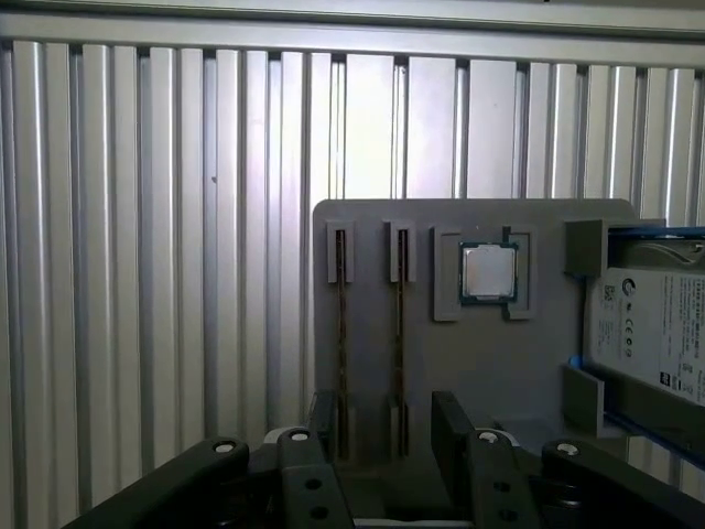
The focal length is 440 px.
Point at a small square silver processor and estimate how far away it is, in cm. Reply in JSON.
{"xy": [488, 263], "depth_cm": 26.2}
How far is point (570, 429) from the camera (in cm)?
28.3
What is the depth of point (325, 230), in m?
0.27
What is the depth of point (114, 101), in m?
0.27
